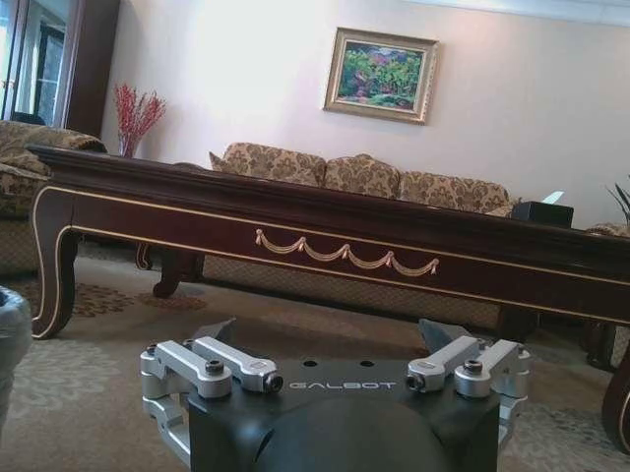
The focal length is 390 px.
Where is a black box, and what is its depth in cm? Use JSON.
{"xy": [554, 215], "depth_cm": 108.3}
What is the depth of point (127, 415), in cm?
73.3
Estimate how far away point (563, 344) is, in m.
2.158
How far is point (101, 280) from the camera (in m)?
1.834
